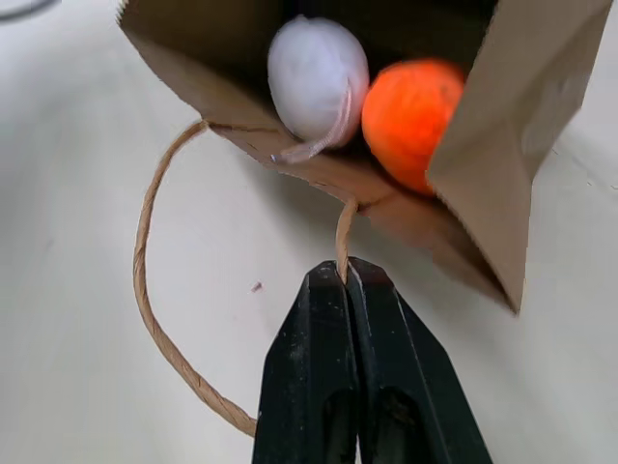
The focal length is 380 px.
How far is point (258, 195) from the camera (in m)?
0.246
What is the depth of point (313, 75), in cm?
17.2
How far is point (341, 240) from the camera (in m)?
0.098
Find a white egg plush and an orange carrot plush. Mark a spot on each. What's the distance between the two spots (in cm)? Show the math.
White egg plush: at (319, 72), depth: about 17.2 cm
Orange carrot plush: at (412, 97), depth: about 15.8 cm
Gap across the image: about 4.2 cm
Depth gap = 17.2 - 15.8 = 1.4 cm
Straight-line distance = sqrt(gap across the image^2 + depth gap^2) = sqrt(4.2^2 + 1.4^2) = 4.4 cm
